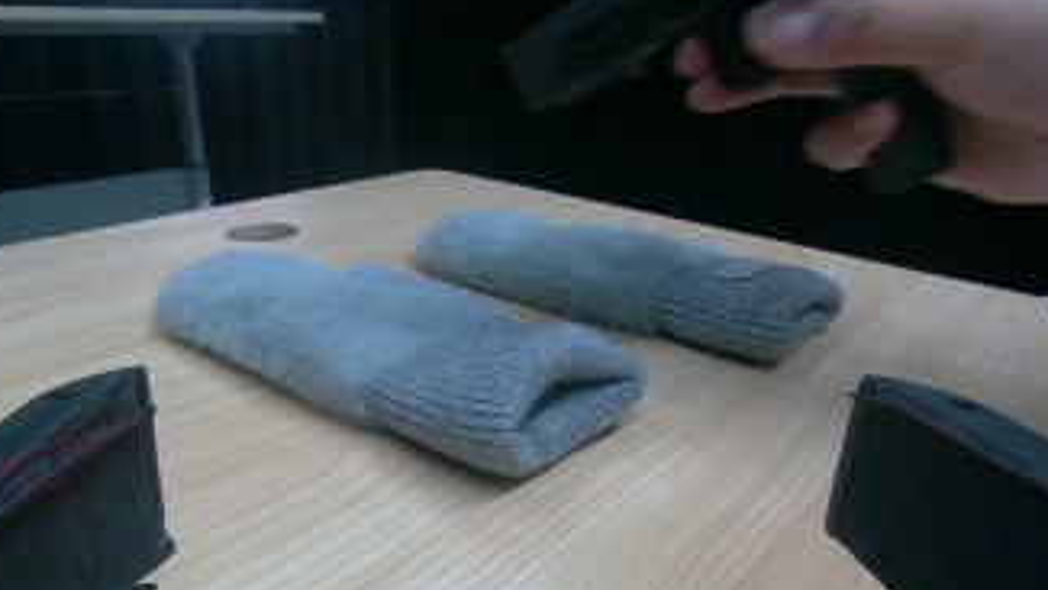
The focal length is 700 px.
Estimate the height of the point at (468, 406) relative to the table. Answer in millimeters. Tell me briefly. Its height is 27 mm.
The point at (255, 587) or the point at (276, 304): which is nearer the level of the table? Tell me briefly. The point at (255, 587) is lower.
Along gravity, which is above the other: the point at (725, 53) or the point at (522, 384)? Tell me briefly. It's the point at (725, 53).
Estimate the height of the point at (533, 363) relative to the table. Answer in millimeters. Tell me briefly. It's 37 mm up.
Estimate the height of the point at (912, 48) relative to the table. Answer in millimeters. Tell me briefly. Its height is 128 mm.
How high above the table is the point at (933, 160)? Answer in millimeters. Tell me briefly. It's 95 mm up.
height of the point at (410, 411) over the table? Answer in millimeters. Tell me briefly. Its height is 19 mm.
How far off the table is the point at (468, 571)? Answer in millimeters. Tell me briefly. It's 0 mm up.
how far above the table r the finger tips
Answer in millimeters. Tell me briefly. The tips are 76 mm up.
